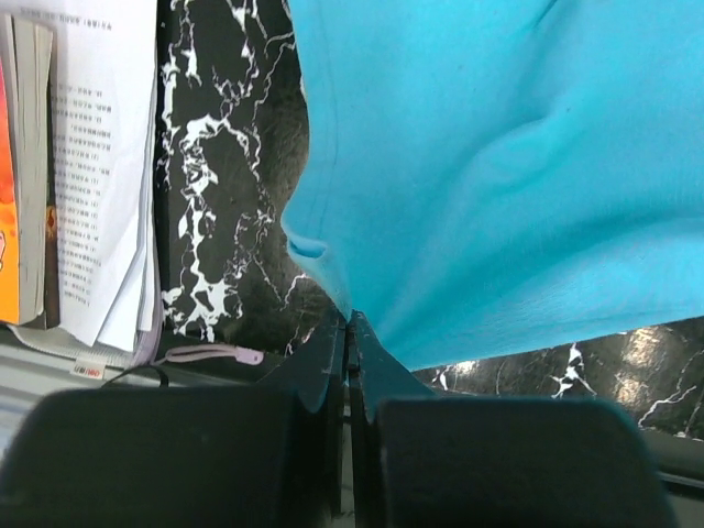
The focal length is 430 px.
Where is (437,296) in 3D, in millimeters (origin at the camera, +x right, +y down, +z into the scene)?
(46, 16, 237)

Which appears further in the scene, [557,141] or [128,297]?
[128,297]

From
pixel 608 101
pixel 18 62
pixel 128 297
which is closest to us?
pixel 608 101

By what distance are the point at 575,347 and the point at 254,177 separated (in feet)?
0.771

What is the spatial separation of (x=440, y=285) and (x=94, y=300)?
0.250 m

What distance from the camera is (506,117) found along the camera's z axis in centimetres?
21.5

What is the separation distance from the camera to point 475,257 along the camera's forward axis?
0.231m

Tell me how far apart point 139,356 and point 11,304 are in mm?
90

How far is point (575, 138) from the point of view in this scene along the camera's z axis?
0.213 meters

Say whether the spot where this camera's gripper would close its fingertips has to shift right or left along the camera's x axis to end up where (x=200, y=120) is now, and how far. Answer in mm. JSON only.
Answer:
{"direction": "left", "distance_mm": 97}

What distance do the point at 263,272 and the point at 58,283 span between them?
16.4 cm

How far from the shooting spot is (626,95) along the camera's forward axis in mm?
205

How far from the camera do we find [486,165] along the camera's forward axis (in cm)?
21.8

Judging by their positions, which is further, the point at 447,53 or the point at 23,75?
the point at 23,75

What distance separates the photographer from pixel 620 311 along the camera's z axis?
8.70 inches

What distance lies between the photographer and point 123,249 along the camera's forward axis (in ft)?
0.966

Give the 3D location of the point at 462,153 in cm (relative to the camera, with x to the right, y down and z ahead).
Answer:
(5.6, -5.9, 22.2)

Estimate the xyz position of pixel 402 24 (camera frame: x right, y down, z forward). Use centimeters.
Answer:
(2.4, -12.0, 20.9)

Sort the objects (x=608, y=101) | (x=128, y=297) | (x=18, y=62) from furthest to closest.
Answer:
(x=128, y=297) → (x=18, y=62) → (x=608, y=101)

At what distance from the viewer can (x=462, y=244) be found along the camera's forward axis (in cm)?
23.0

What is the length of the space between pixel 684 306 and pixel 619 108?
0.344 feet

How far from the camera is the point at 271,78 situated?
262mm

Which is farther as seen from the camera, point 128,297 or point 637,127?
point 128,297

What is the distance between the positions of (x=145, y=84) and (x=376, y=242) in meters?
0.180

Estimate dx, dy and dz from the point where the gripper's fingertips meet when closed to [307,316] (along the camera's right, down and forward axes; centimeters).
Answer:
(-3.0, 1.4, 15.0)

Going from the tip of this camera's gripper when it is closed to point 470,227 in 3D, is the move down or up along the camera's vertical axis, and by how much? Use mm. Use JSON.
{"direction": "up", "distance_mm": 41}

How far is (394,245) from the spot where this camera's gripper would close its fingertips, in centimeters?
9.7
